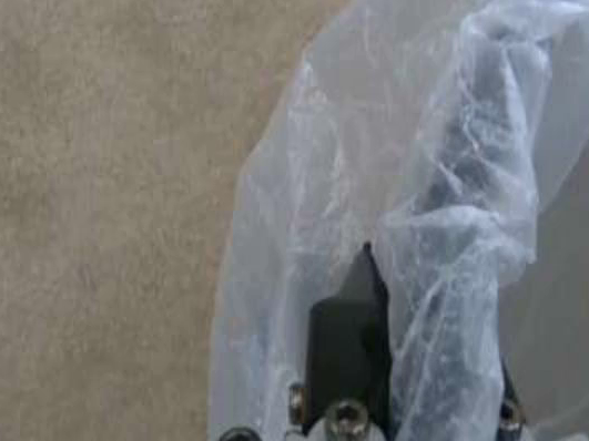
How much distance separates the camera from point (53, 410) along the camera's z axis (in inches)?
15.05

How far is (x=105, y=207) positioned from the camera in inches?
17.50

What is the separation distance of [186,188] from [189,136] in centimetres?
3.9

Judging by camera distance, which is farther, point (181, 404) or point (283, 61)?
point (283, 61)

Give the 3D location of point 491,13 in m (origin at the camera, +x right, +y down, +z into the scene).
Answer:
(0.041, -0.032, 0.113)

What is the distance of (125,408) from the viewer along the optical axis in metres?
0.383

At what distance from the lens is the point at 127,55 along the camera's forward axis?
505 millimetres

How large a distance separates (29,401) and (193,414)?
0.114 m

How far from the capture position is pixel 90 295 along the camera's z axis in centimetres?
41.6

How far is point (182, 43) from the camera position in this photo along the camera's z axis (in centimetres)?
51.0

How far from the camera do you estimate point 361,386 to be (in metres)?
0.108

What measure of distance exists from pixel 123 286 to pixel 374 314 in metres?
0.336

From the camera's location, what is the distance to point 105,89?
0.490 metres

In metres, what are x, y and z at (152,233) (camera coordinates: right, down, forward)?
(-0.109, 0.009, 0.436)

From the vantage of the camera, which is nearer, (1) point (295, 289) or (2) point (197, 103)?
(1) point (295, 289)

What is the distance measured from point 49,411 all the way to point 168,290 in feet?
0.335

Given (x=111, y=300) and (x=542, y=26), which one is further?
(x=111, y=300)

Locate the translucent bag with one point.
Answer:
[471, 256]
